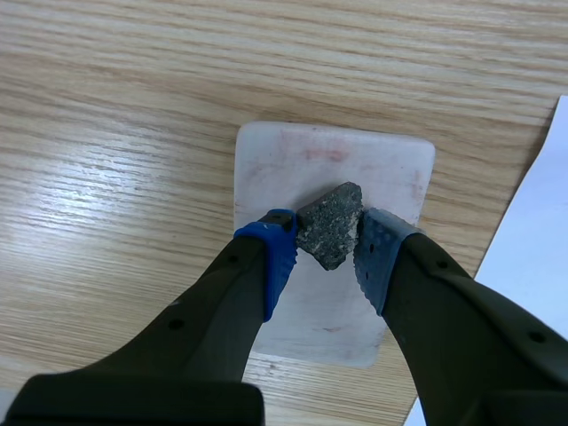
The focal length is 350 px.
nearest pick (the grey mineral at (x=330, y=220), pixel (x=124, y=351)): pixel (x=124, y=351)
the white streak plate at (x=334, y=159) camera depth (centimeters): 11
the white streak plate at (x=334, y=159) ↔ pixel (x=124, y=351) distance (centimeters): 8
